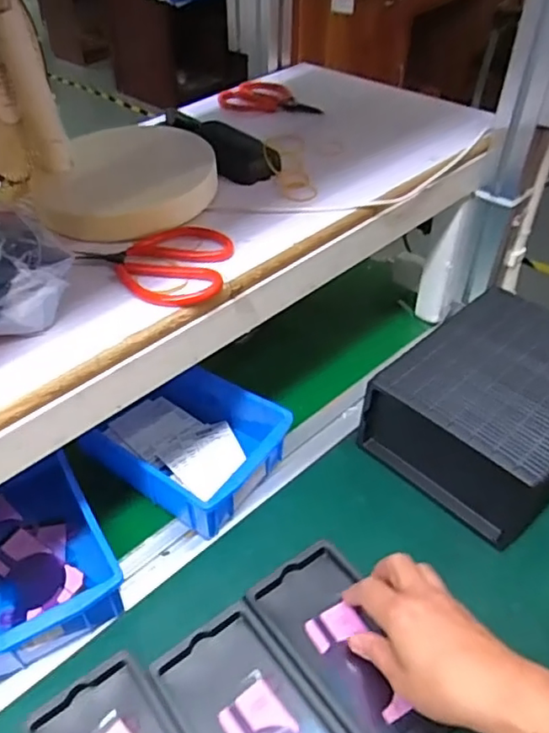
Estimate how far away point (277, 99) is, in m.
0.681
